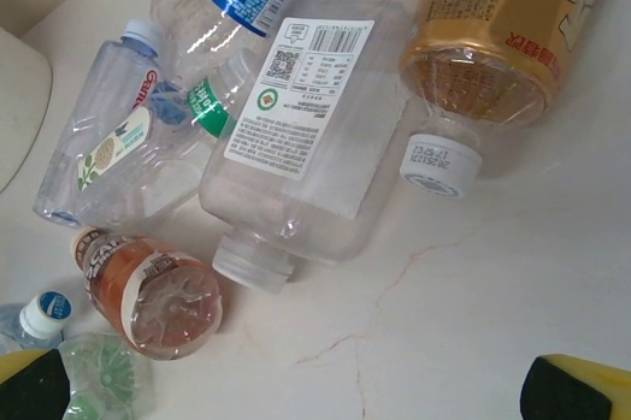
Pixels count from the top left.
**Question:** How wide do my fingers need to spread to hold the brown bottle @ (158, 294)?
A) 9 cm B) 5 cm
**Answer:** B

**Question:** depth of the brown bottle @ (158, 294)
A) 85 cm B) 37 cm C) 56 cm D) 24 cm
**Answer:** D

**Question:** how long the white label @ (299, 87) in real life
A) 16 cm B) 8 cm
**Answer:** B

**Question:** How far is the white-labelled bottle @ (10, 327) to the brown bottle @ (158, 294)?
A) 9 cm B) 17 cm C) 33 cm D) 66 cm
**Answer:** B

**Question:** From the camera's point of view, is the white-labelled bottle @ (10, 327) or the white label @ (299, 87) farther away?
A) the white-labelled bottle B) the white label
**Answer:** A

